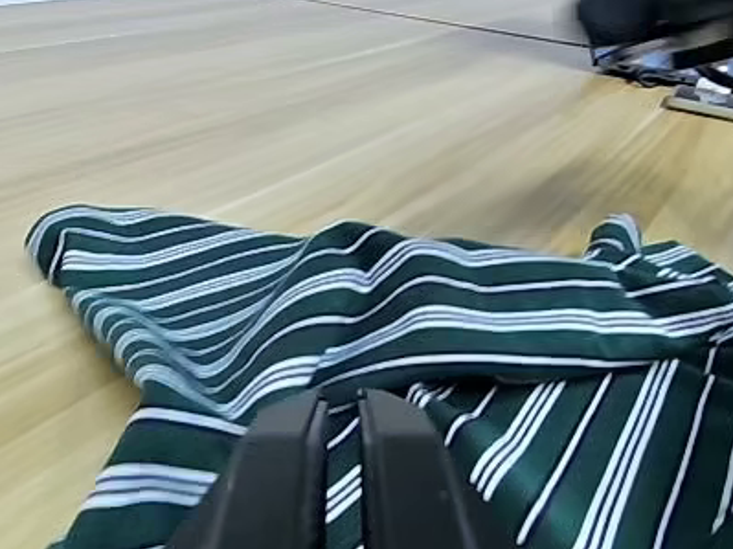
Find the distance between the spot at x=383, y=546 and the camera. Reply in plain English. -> It's about 58 millimeters away.
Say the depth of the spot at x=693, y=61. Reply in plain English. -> It's roughly 297 millimeters from the lens.
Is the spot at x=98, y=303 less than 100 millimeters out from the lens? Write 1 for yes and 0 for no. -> 0
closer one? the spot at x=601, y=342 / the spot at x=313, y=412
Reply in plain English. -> It's the spot at x=313, y=412.
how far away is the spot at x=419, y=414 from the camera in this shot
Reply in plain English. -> Approximately 84 millimeters.
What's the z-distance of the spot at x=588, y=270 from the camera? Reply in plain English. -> About 255 millimeters from the camera.
